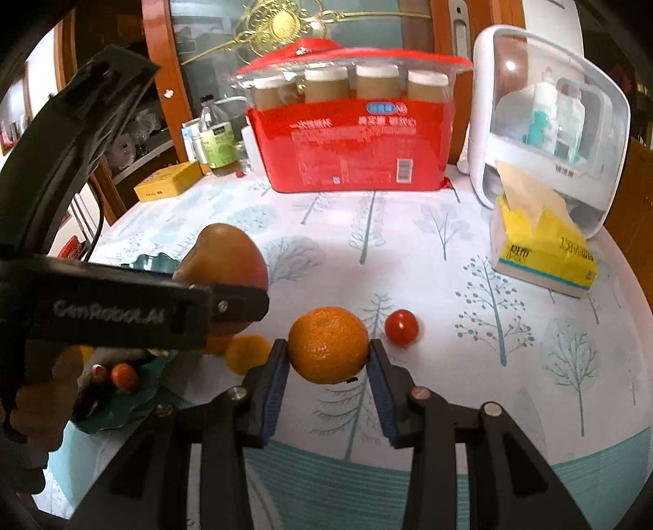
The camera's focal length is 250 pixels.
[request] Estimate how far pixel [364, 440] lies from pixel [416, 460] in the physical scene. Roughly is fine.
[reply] In the real scene, pixel [416, 460] and pixel [364, 440] are separated by 0.10 m, point to point.
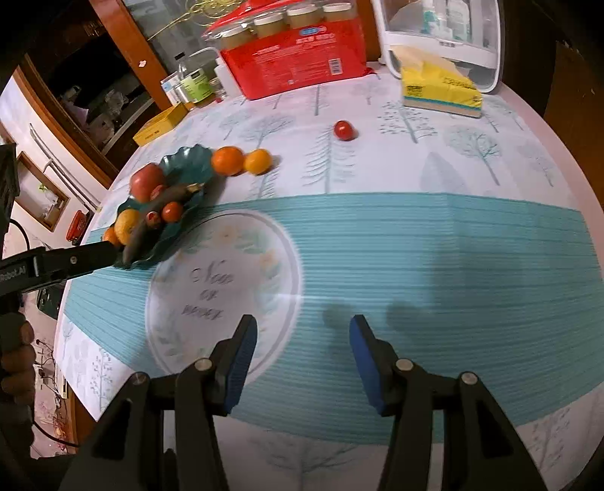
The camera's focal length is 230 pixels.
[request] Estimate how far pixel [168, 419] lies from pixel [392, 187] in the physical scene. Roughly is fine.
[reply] In the real scene, pixel [392, 187] and pixel [168, 419] are separated by 0.34 m, point to point.
